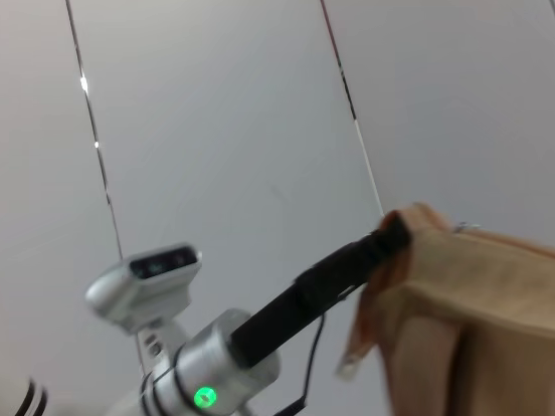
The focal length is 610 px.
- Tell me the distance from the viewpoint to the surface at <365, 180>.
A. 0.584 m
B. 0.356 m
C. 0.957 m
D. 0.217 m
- C
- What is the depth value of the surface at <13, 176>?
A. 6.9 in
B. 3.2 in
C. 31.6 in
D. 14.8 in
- C
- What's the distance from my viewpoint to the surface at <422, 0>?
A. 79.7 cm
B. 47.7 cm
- A
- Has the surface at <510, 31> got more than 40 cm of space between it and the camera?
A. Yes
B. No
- A
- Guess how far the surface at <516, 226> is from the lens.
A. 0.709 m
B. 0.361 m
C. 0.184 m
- A
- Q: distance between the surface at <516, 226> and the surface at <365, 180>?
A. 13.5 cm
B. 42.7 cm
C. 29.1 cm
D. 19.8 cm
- C
